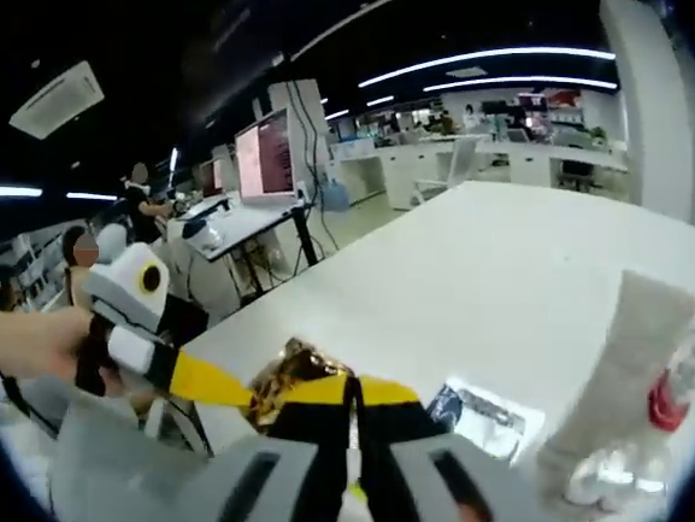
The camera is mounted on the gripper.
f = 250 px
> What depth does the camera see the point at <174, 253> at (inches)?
63.0
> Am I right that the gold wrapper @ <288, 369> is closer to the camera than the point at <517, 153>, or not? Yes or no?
Yes
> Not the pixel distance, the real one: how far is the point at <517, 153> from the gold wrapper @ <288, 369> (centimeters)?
235.7
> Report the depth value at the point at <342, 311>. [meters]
0.403
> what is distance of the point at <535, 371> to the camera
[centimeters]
20.3
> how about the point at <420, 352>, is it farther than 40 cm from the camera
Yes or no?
No
